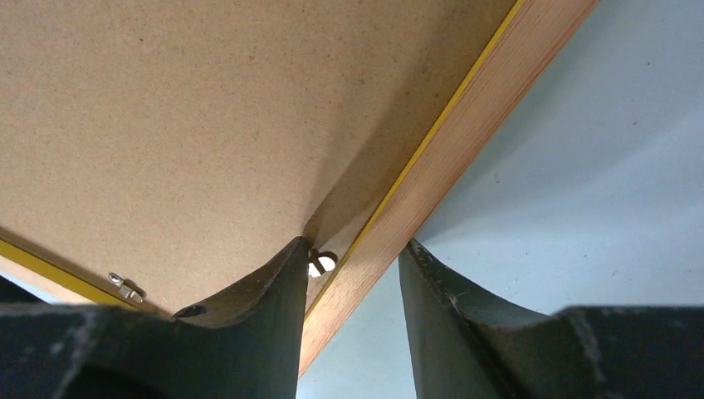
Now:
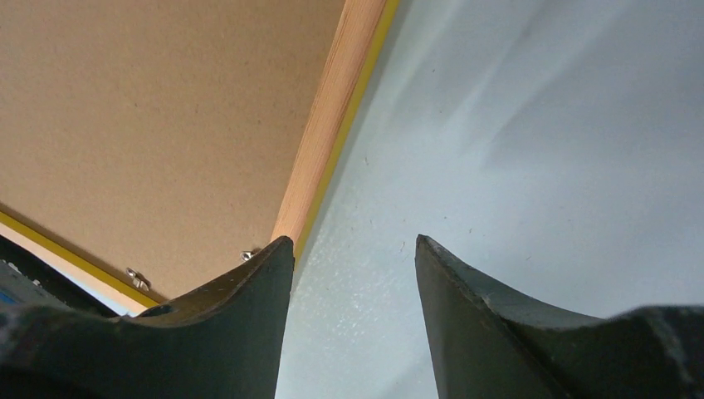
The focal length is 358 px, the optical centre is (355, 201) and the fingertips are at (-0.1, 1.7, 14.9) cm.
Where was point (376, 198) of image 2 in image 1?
[496, 225]
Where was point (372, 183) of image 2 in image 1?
[496, 206]
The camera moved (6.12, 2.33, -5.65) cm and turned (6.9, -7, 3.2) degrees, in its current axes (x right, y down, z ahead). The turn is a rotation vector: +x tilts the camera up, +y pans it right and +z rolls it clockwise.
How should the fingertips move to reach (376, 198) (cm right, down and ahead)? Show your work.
In image 1: (496, 225)
Lens distortion: small
Corrected for the turn = (496, 225) rotated by (-6.9, 7, -3.2) degrees = (554, 262)
Disparity in x = 554 - 376 = 178 px
Pixels from centre = 554 - 355 = 199 px
Depth = (focal length * move right - pixels from centre * move ahead) / disparity = (358 * 6.12 - 199 * (-5.65)) / 178 = (2190.96 - (-1124.35)) / 178 = 3315.31 / 178 = 18.6 cm
Right of the camera = (x - centre x) * depth / focal length = (376 - 355) * 18.6 / 358 = 1.1 cm
Down from the camera = (y - centre y) * depth / focal length = (198 - 201) * 18.6 / 358 = -0.2 cm
From the fingertips = (right, down, depth) - fingertips = (1.1, -0.2, 18.6) - (-0.1, 1.7, 14.9) = (1.2, -1.9, 3.7) cm
Is that point where the fingertips would close? no
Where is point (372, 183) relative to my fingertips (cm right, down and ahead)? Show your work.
In image 1: (496, 206)
Lens distortion: small
Corrected for the turn = (496, 206) rotated by (-6.9, 7, -3.2) degrees = (552, 241)
Disparity in x = 552 - 372 = 180 px
Pixels from centre = 552 - 355 = 197 px
Depth = (focal length * move right - pixels from centre * move ahead) / disparity = (358 * 6.12 - 197 * (-5.65)) / 180 = (2190.96 - (-1113.05)) / 180 = 3304.01 / 180 = 18.4 cm
Right of the camera = (x - centre x) * depth / focal length = (372 - 355) * 18.4 / 358 = 0.9 cm
Down from the camera = (y - centre y) * depth / focal length = (183 - 201) * 18.4 / 358 = -0.9 cm
From the fingertips = (right, down, depth) - fingertips = (0.9, -0.9, 18.4) - (-0.1, 1.7, 14.9) = (1.0, -2.6, 3.5) cm
Is that point where the fingertips would close? no
